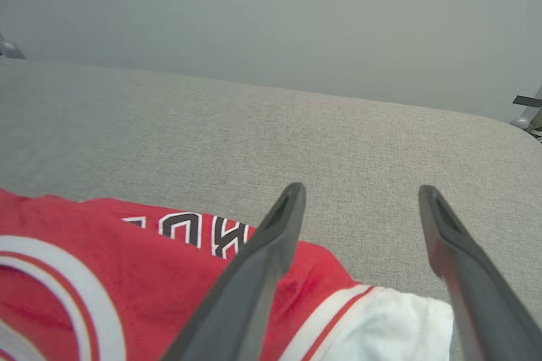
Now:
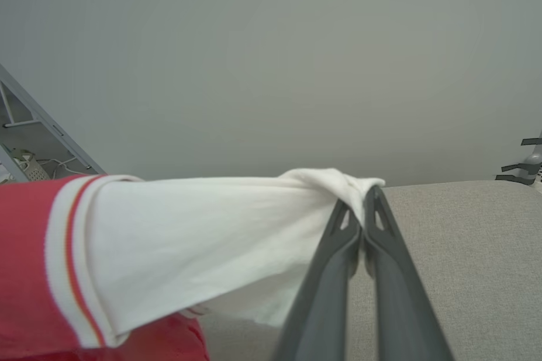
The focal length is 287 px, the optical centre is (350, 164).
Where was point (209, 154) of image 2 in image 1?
[144, 27]
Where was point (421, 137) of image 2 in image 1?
[413, 66]
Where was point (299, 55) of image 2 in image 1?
out of view
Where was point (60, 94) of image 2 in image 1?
out of view
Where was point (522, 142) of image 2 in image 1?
[515, 99]
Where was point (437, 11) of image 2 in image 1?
out of view
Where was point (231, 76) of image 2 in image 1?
out of view
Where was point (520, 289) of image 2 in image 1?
[526, 219]
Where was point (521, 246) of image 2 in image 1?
[526, 177]
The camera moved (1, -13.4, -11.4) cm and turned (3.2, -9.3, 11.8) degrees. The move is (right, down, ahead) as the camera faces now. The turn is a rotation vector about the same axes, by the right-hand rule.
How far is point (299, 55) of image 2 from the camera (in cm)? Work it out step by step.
Same point in image 1: out of view, so can't triangulate
Estimated depth ≈ 54.4 cm
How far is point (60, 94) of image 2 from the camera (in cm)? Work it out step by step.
Same point in image 1: out of view, so can't triangulate
Estimated depth ≈ 63.0 cm
